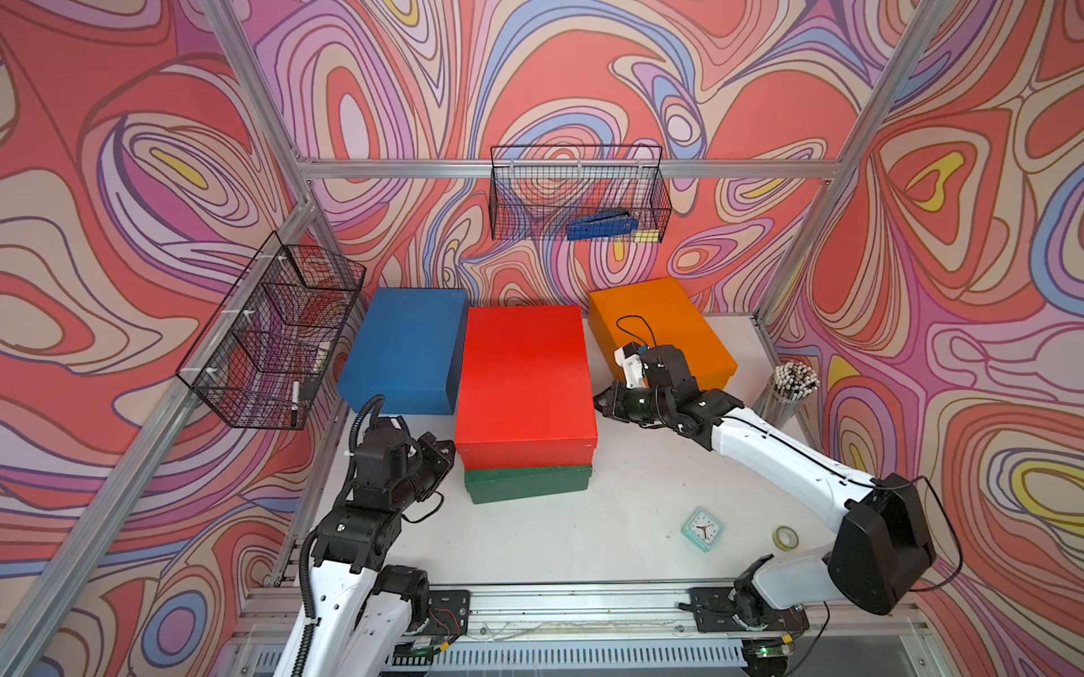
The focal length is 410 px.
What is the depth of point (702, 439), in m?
0.59
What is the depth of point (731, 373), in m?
0.98
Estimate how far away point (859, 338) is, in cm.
87.9
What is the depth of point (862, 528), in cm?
41.0
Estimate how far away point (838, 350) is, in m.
0.94
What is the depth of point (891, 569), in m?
0.42
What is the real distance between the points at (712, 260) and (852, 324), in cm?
36.7
